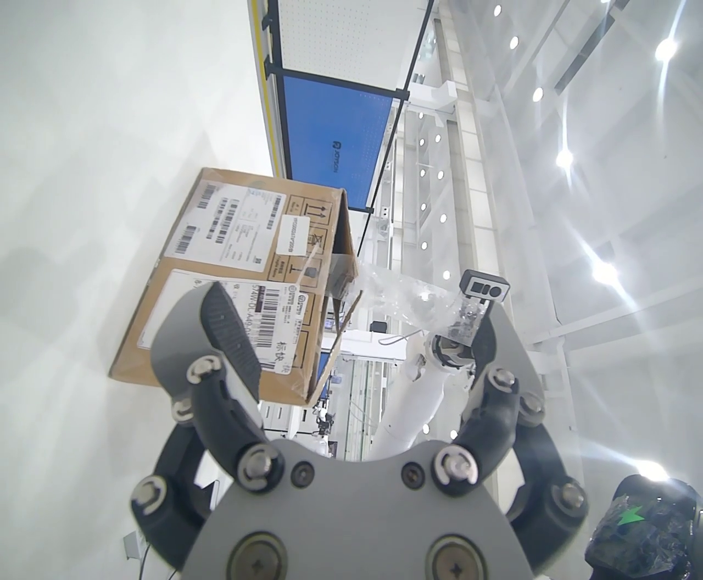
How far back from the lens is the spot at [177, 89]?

230 millimetres

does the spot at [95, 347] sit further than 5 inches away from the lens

yes

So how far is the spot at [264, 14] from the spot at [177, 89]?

2322 millimetres

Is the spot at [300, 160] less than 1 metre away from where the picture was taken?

no

